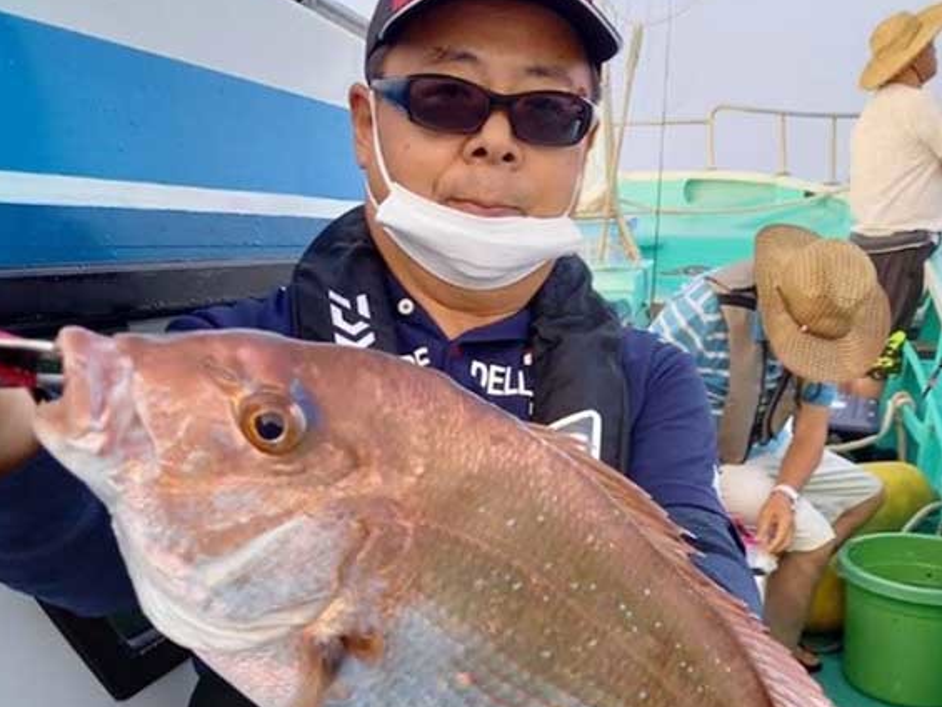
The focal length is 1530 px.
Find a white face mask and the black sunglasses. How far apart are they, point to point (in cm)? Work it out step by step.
White face mask: at (469, 235), depth ≈ 102.3 cm
Black sunglasses: at (482, 102), depth ≈ 101.9 cm
Offset in the image plane ≈ 8.9 cm
Depth offset = 102.3 − 101.9 = 0.4 cm
Total distance = √(offset in the image plane² + depth offset²) = √(8.9² + 0.4²) = 8.9 cm
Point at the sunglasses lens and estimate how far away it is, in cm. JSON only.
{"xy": [447, 104], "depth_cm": 101.9}
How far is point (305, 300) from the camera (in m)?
1.046
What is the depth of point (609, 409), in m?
1.034
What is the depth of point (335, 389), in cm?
82.2
